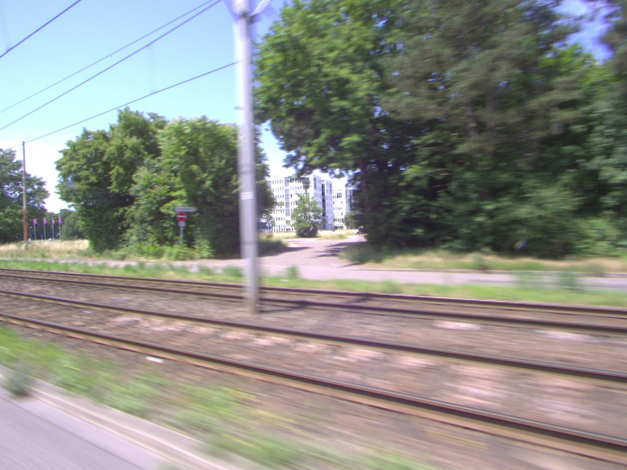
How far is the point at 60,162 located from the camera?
30.0 meters

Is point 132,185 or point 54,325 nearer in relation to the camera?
point 54,325

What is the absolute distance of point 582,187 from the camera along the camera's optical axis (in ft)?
51.0

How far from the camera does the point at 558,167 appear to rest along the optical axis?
50.4 ft

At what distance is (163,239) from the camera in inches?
1076

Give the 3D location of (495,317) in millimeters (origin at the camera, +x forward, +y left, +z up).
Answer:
(6851, -3229, -1409)

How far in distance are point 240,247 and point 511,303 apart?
2160 cm

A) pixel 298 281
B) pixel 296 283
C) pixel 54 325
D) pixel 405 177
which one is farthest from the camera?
pixel 405 177

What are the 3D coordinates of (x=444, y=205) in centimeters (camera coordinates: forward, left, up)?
(1703, -574, 124)

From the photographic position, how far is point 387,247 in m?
21.3

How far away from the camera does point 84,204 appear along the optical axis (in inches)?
1248

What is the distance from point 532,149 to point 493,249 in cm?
428

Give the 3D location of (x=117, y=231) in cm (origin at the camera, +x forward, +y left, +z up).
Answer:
(2962, 1511, 24)

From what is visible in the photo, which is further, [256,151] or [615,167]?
[615,167]

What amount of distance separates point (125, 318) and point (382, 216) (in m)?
14.3

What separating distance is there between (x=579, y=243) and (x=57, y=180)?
32.9 meters

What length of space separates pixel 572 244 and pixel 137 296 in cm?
1563

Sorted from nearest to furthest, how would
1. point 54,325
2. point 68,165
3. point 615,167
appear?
1. point 54,325
2. point 615,167
3. point 68,165

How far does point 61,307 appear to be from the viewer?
9138mm

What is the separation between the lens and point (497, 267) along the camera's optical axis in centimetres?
1438

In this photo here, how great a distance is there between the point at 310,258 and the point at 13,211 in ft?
125

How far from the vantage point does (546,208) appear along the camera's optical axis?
1398cm

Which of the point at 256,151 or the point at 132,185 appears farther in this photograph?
the point at 132,185
